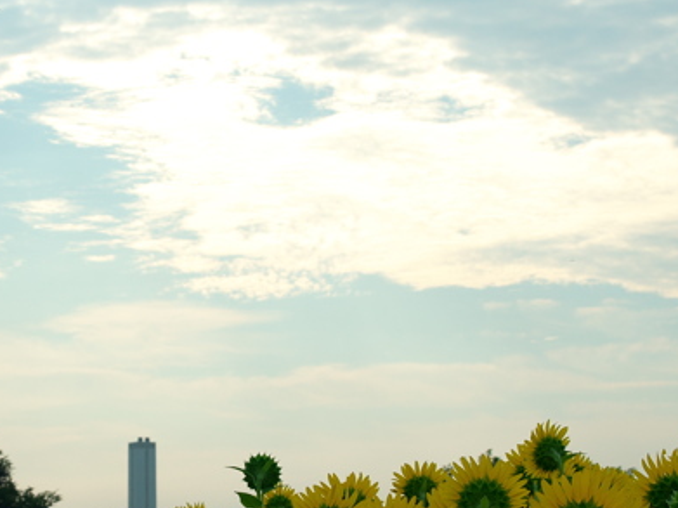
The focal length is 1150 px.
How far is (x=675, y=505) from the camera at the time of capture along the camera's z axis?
19.0 feet

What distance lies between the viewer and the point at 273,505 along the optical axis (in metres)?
7.81

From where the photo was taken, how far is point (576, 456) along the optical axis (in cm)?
825

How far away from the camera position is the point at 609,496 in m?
5.01

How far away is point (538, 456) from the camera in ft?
26.1

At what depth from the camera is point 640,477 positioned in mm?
6985

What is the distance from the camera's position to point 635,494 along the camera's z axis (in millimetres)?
5468

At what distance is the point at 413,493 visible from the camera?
7.81 meters

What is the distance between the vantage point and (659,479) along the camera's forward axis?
673 cm
